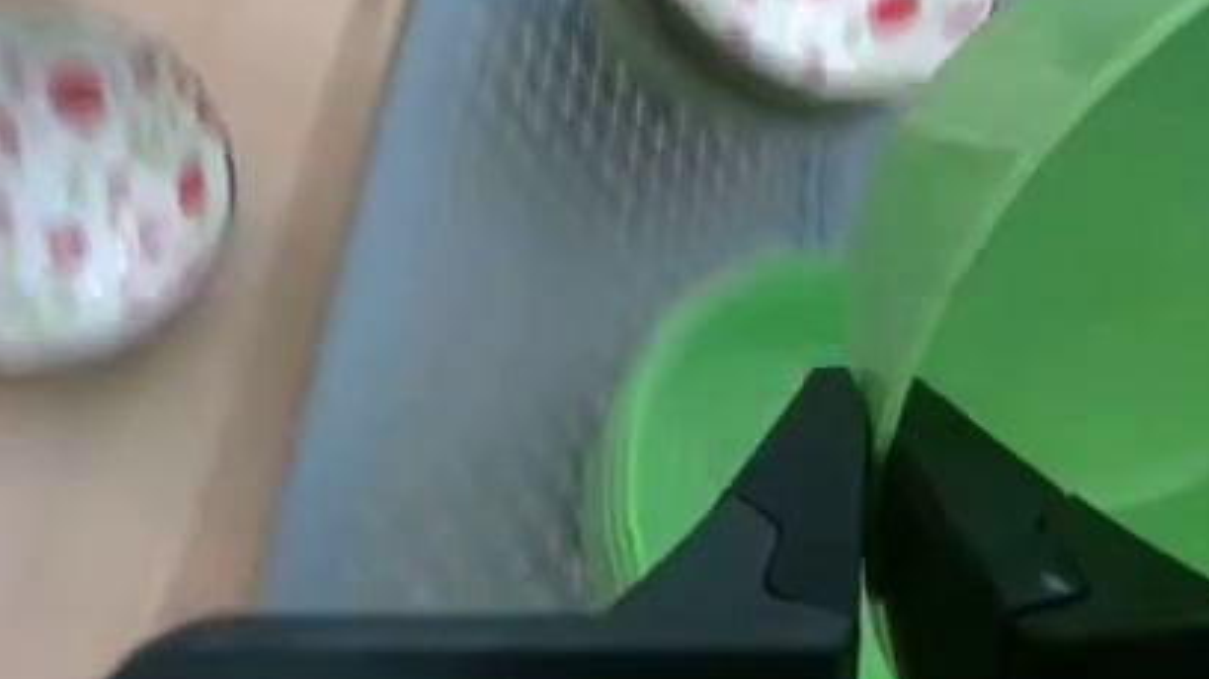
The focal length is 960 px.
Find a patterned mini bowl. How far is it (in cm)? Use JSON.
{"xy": [22, 176], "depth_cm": 33.5}
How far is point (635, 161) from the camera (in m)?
0.337
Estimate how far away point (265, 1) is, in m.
0.412
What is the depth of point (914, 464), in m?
0.080
